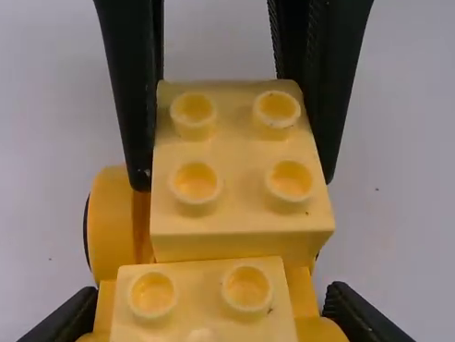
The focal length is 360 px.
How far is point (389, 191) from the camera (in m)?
0.127
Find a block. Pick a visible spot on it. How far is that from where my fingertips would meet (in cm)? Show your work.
Where the fingertips would meet: pixel (213, 306), depth ≈ 9.5 cm
Block: pixel (200, 326), depth ≈ 5.9 cm
Ahead = object depth − fingertip depth = 5.9 − 9.5 = -3.6 cm
Right of the fingertips ≈ -0.2 cm
Down from the fingertips ≈ -0.9 cm
Distance = √(ahead² + right² + down²) = √((-3.6)² + (-0.2)² + (-0.9)²) = 3.7 cm
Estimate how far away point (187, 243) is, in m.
0.063
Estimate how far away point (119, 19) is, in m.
0.065
